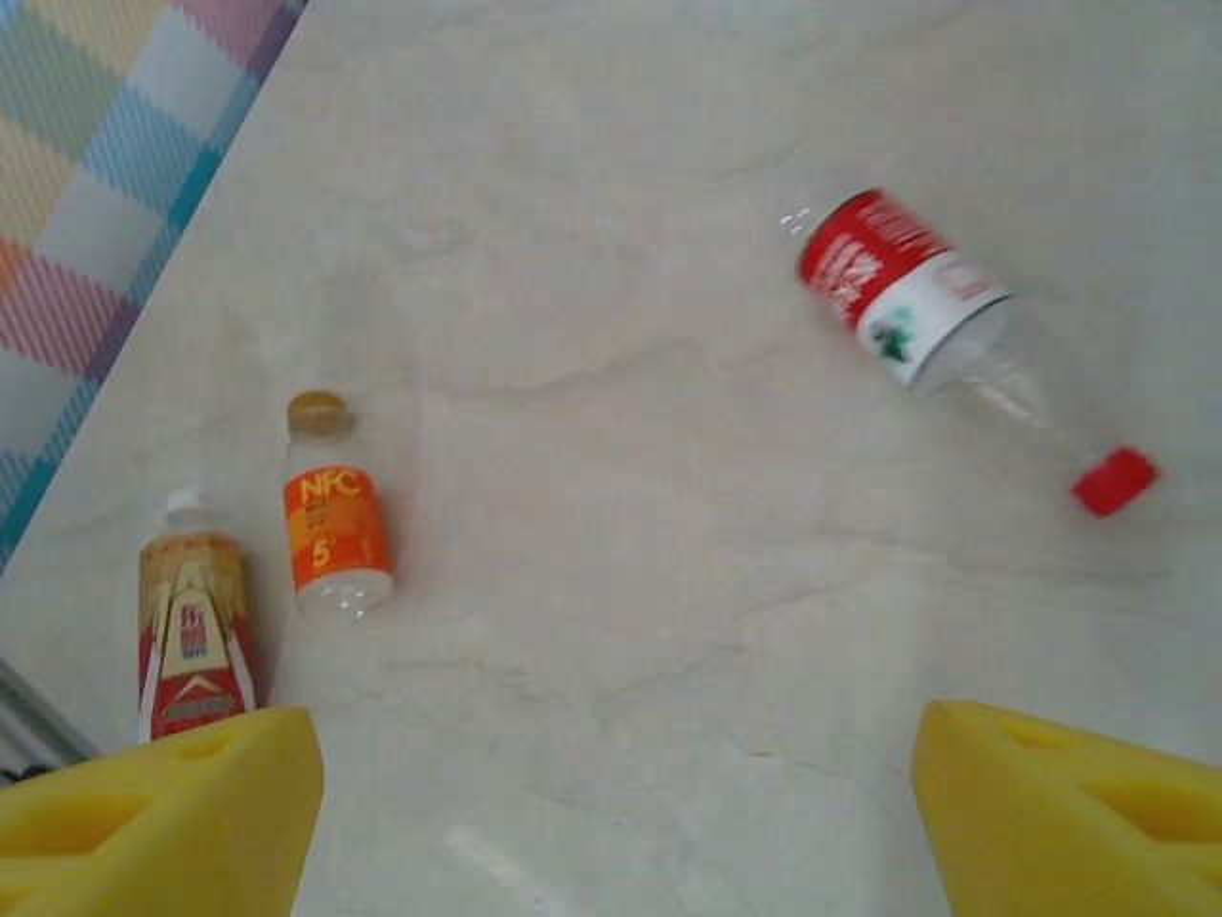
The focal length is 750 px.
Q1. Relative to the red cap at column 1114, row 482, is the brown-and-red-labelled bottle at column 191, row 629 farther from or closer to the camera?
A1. Farther.

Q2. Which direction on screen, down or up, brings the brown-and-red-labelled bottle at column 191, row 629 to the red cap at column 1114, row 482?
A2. Up.

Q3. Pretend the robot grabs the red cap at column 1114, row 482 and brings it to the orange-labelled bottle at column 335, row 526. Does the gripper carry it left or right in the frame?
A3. Left.

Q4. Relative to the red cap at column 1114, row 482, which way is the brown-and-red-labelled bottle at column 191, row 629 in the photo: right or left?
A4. Left.

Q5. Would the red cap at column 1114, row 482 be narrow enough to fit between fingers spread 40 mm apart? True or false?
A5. True.

